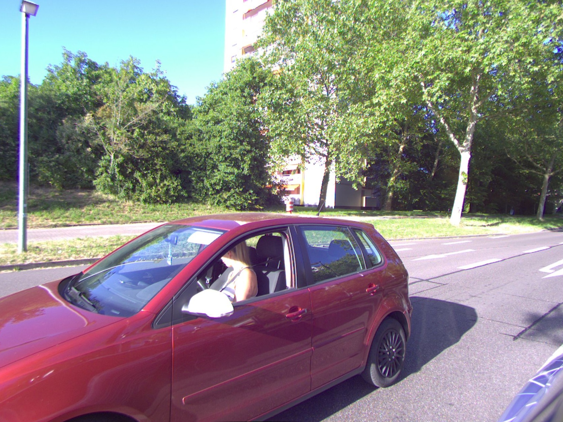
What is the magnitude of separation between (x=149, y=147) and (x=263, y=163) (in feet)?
25.6

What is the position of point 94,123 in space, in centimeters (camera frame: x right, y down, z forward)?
(-1102, -492, 1984)

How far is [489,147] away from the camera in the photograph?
4680cm

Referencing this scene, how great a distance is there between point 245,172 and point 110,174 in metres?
8.22

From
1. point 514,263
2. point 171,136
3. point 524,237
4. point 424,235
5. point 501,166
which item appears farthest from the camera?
point 501,166

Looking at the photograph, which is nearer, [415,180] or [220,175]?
[220,175]

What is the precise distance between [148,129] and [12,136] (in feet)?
23.6

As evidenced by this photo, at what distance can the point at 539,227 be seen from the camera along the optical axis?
27.0 meters

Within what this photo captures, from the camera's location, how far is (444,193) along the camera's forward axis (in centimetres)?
3999

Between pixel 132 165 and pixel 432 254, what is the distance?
15.7 m

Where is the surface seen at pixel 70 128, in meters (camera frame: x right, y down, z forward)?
(-11.70, -4.40, 18.61)

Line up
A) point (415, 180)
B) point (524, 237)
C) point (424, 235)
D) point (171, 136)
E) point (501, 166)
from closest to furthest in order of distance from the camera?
point (424, 235), point (524, 237), point (171, 136), point (415, 180), point (501, 166)

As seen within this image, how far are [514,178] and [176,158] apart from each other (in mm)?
48622

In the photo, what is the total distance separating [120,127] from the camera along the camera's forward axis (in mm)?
19530

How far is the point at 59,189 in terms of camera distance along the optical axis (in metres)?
17.7

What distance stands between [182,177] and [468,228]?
17586 millimetres

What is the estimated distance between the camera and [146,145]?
810 inches

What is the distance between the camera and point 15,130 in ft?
58.5

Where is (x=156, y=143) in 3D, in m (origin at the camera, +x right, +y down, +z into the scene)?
(-7.66, -3.95, 20.77)

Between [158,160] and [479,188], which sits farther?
[479,188]

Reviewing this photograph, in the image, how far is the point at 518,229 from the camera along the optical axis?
24.9m

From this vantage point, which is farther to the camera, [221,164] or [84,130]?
[221,164]

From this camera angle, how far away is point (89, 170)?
1889cm
